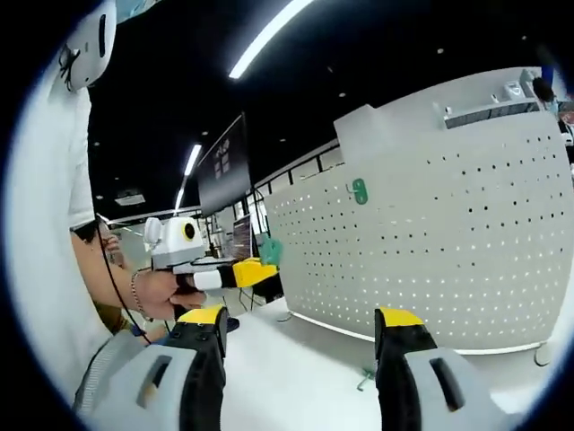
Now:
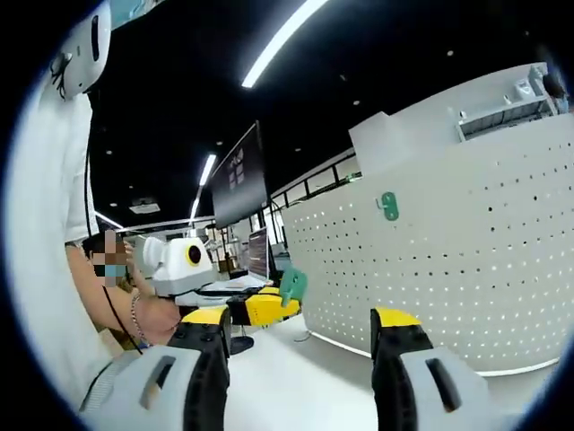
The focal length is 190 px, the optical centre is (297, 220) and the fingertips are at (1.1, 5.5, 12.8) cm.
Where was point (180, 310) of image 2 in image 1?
[177, 279]
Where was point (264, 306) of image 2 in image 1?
[248, 269]
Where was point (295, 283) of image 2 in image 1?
[273, 250]
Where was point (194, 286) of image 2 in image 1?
[188, 259]
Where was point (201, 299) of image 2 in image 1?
[195, 268]
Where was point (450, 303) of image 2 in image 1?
[432, 281]
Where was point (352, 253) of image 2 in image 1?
[328, 235]
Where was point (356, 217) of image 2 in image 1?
[330, 201]
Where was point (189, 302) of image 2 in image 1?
[185, 270]
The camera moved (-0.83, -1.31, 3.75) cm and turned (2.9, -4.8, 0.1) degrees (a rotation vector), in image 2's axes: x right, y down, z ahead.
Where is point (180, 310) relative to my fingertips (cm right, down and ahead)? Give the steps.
Match in image 1: (177, 279)
Lens distortion: too large to triangulate
Depth by eye: about 17.3 cm
Right of the camera: about -13.7 cm
Down from the camera: about 10.4 cm
From the fingertips = (right, down, depth) - fingertips = (-13.7, 10.4, 17.3) - (1.1, 5.5, 12.8) = (-14.8, 4.9, 4.5) cm
Would the fingertips close on that exact spot? no
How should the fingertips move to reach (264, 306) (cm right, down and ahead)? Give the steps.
Match in image 1: (248, 269)
Lens distortion: too large to triangulate
Depth by eye: about 16.3 cm
Right of the camera: about -3.1 cm
Down from the camera: about 8.0 cm
From the fingertips = (right, down, depth) - fingertips = (-3.1, 8.0, 16.3) - (1.1, 5.5, 12.8) = (-4.2, 2.5, 3.5) cm
Would the fingertips close on that exact spot? no
